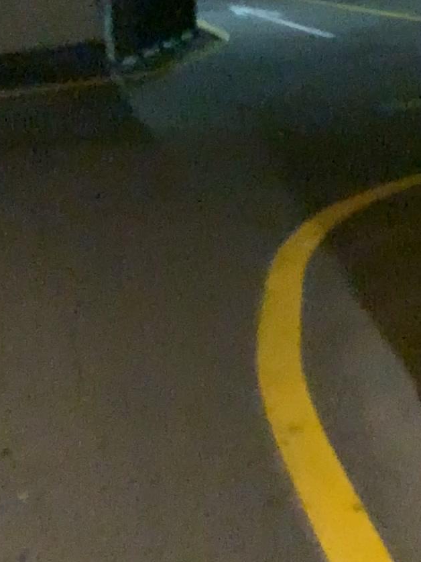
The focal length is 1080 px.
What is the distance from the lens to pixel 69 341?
394 cm

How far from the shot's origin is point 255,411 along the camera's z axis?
3.35 metres

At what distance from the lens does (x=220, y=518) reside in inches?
109

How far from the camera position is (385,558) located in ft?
8.44

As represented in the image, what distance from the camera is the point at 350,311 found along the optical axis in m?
4.12

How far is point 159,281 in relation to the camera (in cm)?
452

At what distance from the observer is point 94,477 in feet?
9.80

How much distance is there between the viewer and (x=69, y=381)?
361 cm

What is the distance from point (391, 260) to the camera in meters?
4.65
